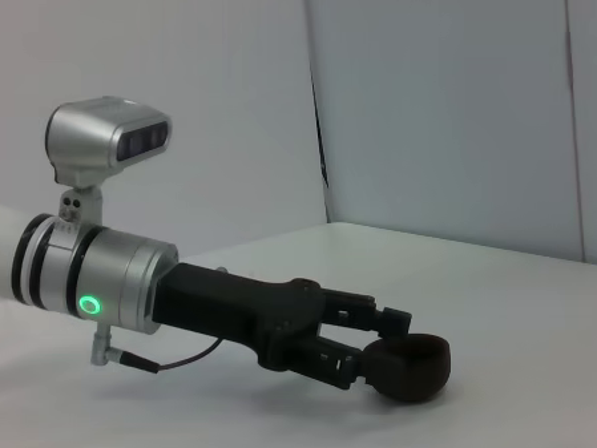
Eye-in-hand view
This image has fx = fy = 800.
Query: I'd like to know the distance between point 366,431 and point 145,352. I need it in cm.
Result: About 25.4 cm
Query: Check if point 366,431 is closer to camera than point 329,263. (Y/N)
Result: Y
Query: Pick the nearer of point 399,406 and point 564,71.
Result: Point 399,406
Query: For this image, determine the depth of point 463,309. I need it in cm.
Result: About 67.8 cm
Query: Say the depth of point 124,303. I need it in cm.
Result: About 50.7 cm
Query: How far is point 145,352 from where the picture was taken? I need it in cm.
Result: About 67.6 cm
